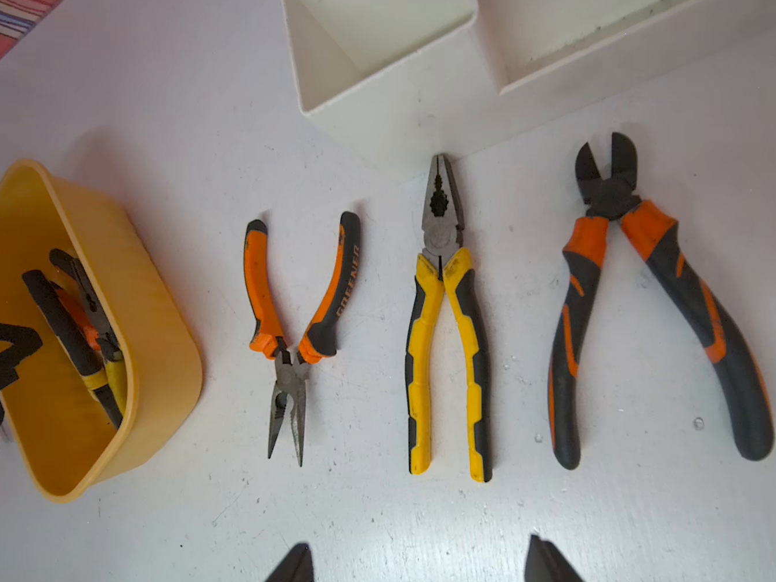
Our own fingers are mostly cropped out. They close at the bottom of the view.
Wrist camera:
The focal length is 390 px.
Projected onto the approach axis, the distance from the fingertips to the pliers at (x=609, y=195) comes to 0.148 meters.
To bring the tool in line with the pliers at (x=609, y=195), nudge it right.
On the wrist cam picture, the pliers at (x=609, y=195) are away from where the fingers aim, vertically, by 0.061 meters up.
